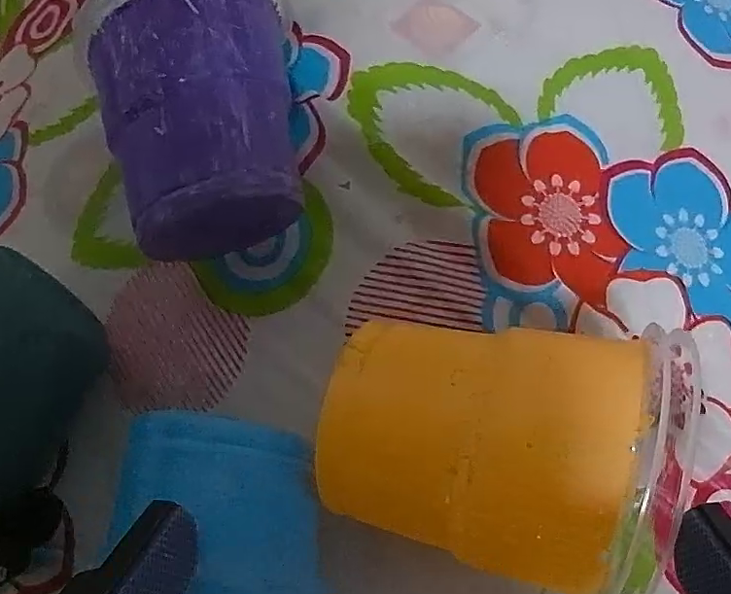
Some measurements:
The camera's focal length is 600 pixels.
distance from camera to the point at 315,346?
19.4 cm
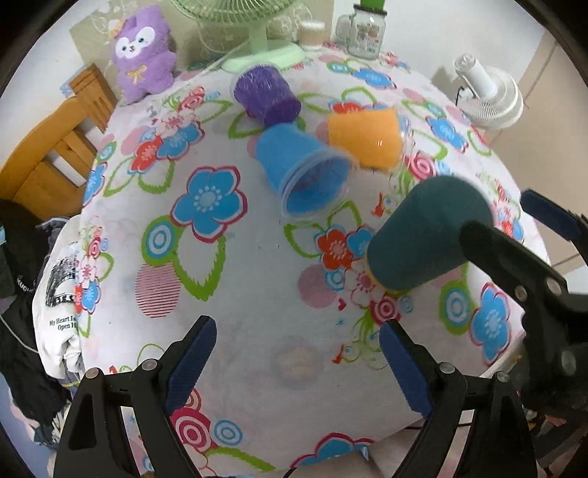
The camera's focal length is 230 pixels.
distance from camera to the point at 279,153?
17.4 cm
